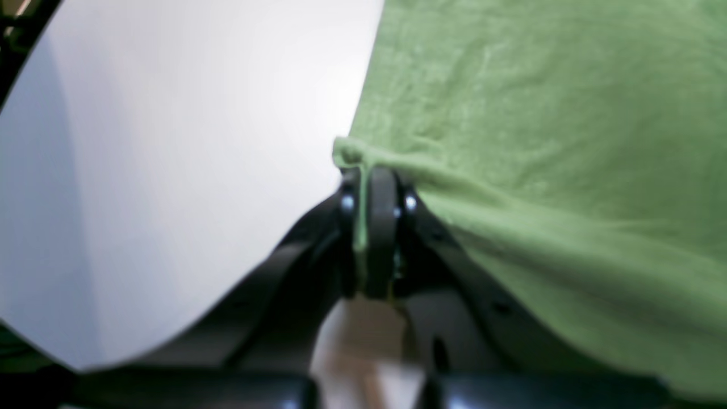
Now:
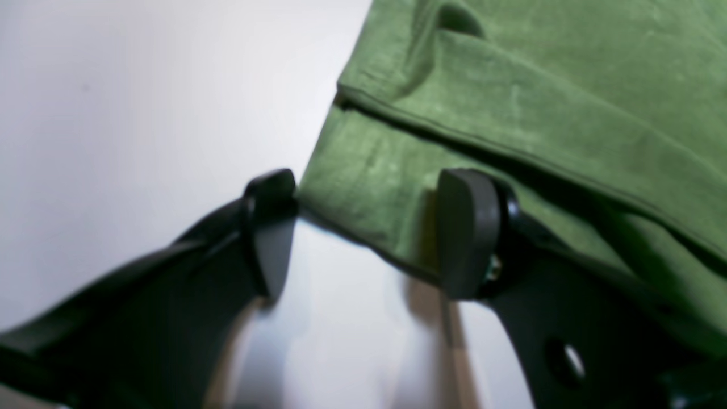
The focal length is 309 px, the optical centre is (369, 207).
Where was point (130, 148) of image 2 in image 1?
[246, 68]
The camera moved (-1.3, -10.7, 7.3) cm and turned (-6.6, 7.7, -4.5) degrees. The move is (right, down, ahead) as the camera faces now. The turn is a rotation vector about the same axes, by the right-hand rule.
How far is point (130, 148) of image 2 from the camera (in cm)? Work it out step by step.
Match in image 1: (246, 68)
Lens distortion: small
Corrected for the turn = (246, 68) rotated by (6.6, -7.7, 4.5) degrees = (199, -1)
Disparity in y = -1 - 148 = -149 px
Pixels from centre = -1 - 207 = -208 px
Depth = (focal length * move down - pixels from centre * move ahead) / disparity = (309 * (-10.7) - (-208) * 7.3) / (-149) = (-3306.3 - (-1518.4)) / (-149) = -1787.9 / (-149) = 12.0 cm
